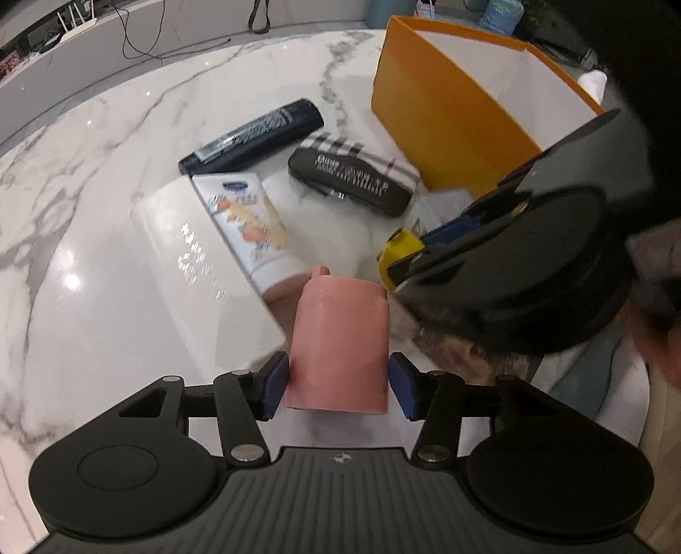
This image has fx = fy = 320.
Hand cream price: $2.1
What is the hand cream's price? The hand cream costs $2.1.
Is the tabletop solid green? No, it is white with grey marbling.
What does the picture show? A black gripper is around a pink container at a marble-patterned table holding a tube, a white box, dark items and an open orange box.
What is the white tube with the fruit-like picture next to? A white box
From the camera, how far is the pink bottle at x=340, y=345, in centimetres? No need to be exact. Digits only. 13
